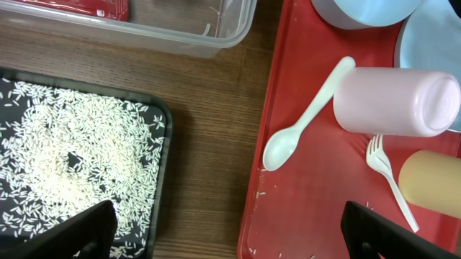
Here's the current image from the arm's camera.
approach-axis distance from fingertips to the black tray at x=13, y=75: 141 mm
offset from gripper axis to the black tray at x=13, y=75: Left: 198 mm / up: 24 mm
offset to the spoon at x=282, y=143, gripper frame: Right: 58 mm / down: 56 mm / forward: 158 mm
